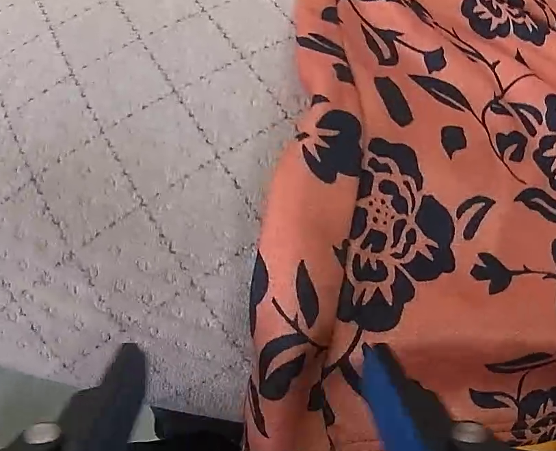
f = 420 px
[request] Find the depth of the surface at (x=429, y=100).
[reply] About 7.1 inches
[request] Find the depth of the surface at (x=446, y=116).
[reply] About 7.1 inches
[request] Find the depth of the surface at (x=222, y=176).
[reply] About 6.4 inches
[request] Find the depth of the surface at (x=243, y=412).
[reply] About 5.5 inches
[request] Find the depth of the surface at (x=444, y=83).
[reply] About 7.4 inches
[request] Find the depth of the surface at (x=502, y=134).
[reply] About 7.2 inches
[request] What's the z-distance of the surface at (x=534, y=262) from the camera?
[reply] About 6.4 inches
